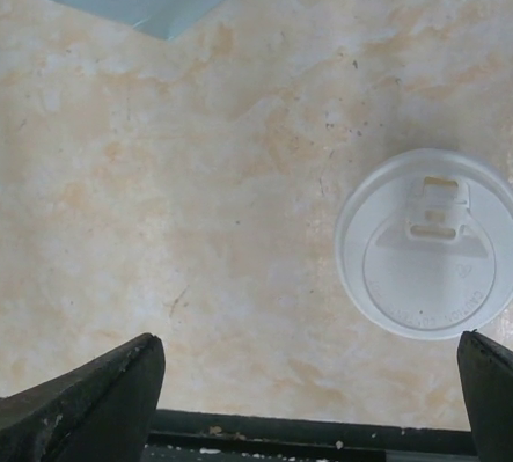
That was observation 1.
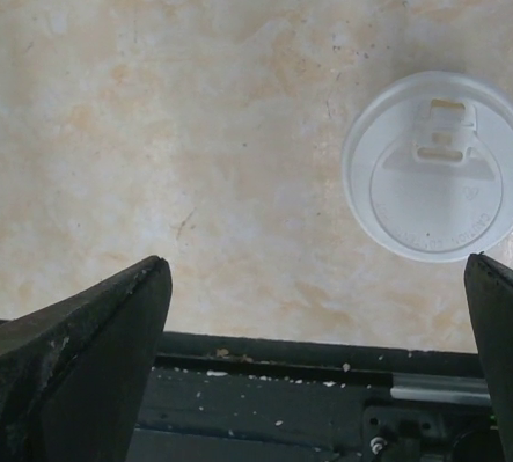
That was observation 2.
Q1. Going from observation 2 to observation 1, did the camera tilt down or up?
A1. up

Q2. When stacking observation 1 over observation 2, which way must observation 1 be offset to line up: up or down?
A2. up

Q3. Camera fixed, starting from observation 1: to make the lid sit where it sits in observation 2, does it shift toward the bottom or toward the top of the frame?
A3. toward the top

